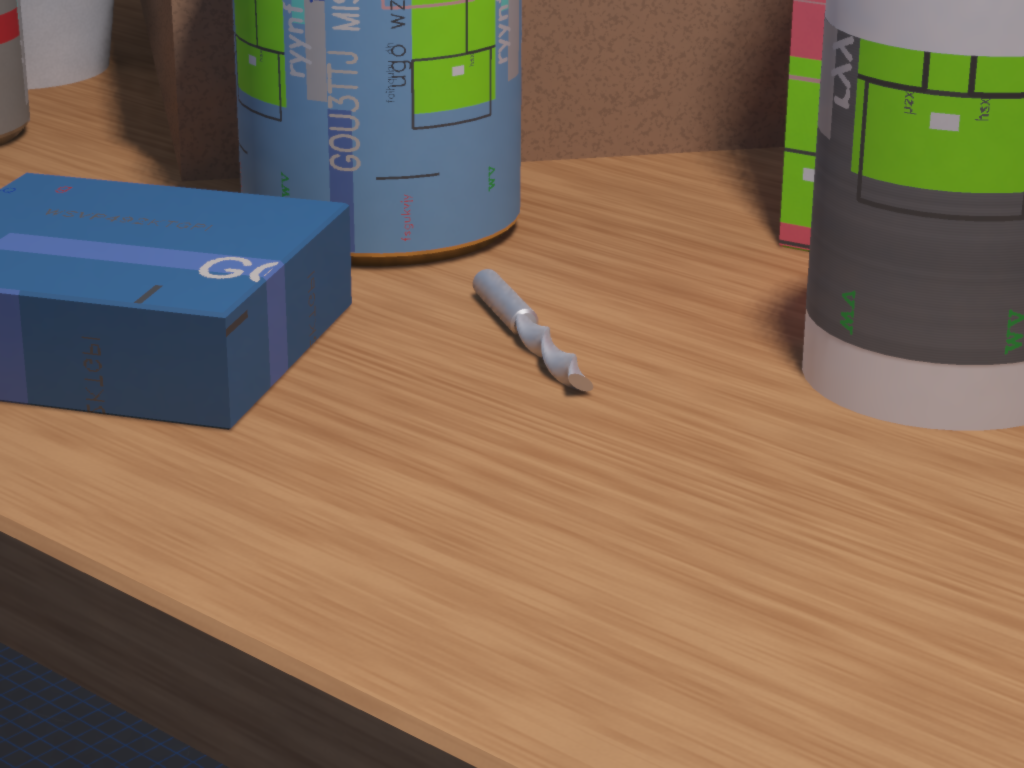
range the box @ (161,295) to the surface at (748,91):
24.2 centimeters.
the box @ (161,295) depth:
44.9 centimeters.
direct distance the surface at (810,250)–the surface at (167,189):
15.6 centimeters.
